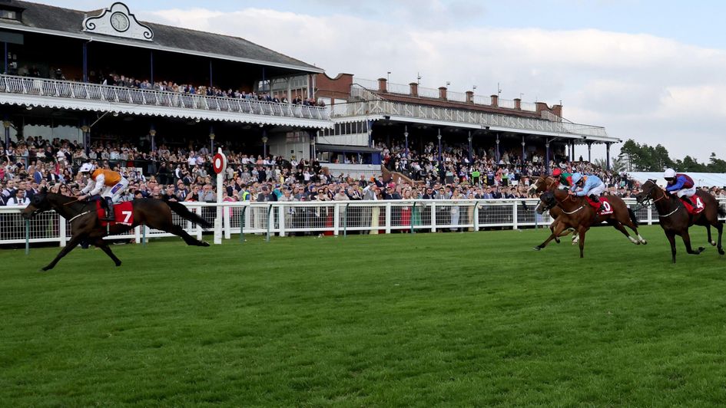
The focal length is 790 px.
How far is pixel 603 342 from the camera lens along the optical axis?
6.64m

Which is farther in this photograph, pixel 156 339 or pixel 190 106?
pixel 190 106

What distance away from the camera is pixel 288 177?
32000 millimetres

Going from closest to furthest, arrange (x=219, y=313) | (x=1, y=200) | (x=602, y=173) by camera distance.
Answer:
1. (x=219, y=313)
2. (x=1, y=200)
3. (x=602, y=173)

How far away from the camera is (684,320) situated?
7520 mm

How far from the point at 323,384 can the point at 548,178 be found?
476 inches

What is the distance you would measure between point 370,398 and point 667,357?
8.04 feet

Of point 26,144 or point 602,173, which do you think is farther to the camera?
point 602,173

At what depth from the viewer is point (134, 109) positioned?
103 ft

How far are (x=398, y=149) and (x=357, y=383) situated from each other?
1550 inches

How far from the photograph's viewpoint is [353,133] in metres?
44.3

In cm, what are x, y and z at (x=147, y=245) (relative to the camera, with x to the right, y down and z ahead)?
(-495, 95, 1822)

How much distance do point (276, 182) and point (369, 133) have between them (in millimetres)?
15094

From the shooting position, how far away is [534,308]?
27.0 ft

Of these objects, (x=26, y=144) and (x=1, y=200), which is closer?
(x=1, y=200)

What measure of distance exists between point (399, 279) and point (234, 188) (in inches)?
617

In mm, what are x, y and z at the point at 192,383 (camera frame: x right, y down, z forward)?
(-1197, 1264, 5555)

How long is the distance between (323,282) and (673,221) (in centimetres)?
618

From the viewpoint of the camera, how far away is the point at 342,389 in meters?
5.37

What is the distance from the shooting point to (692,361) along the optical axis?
19.3 ft

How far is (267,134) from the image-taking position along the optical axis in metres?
38.4

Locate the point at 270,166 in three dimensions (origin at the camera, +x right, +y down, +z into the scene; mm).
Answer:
(-3771, -1524, 32375)

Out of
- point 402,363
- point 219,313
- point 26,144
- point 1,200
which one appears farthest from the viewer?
point 26,144
